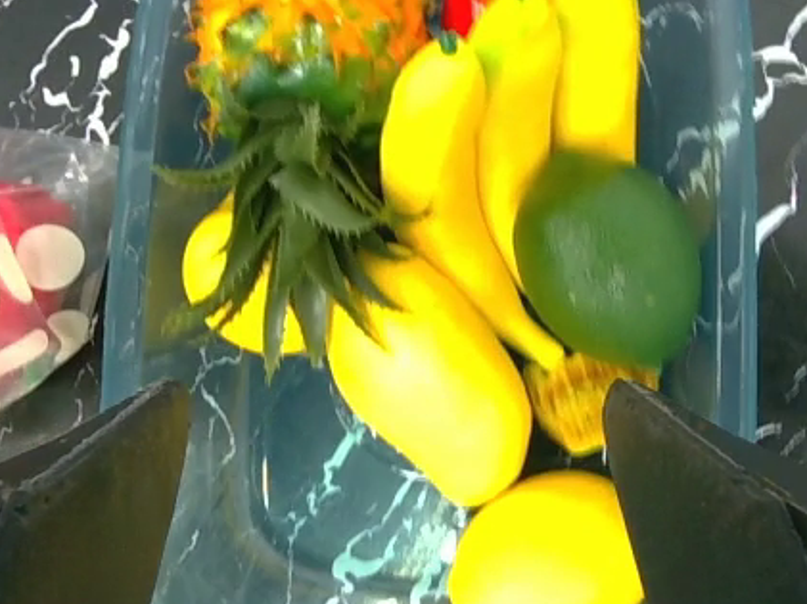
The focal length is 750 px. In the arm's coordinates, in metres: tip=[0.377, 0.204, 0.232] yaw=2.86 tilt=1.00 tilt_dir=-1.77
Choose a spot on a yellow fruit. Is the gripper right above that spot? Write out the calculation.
Yellow fruit: at (541, 583)
Where the gripper would land: (444, 395)
Offset right in the image ≈ 0.036 m
Offset up in the image ≈ -0.074 m
Image right, in the arm's axes = (cos(yaw), sin(yaw)) = (cos(2.86), sin(2.86)) = (-0.961, 0.278)
Image up, in the arm's axes = (-sin(yaw), cos(yaw)) = (-0.278, -0.961)
Move = offset right × image right + offset up × image up = 0.036 × (-0.961, 0.278) + (-0.074) × (-0.278, -0.961) = (-0.014, 0.081) m
New position = tip + move = (0.377, 0.204) + (-0.014, 0.081) = (0.363, 0.285) m
Length of the move = √((-0.014)² + 0.081²) = 0.082 m
Lined up (within 0.02 m)? 0.082 ≥ 0.02, so no
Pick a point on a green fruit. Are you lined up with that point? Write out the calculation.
Green fruit: at (606, 248)
Where the gripper would land: (444, 395)
Offset right in the image ≈ 0.060 m
Offset up in the image ≈ 0.052 m
Image right, in the arm's axes = (cos(yaw), sin(yaw)) = (cos(2.86), sin(2.86)) = (-0.961, 0.278)
Image up, in the arm's axes = (-sin(yaw), cos(yaw)) = (-0.278, -0.961)
Move = offset right × image right + offset up × image up = 0.060 × (-0.961, 0.278) + 0.052 × (-0.278, -0.961) = (-0.072, -0.033) m
New position = tip + move = (0.377, 0.204) + (-0.072, -0.033) = (0.305, 0.171) m
Length of the move = √((-0.072)² + (-0.033)²) = 0.079 m
Lined up (within 0.02 m)? 0.079 ≥ 0.02, so no
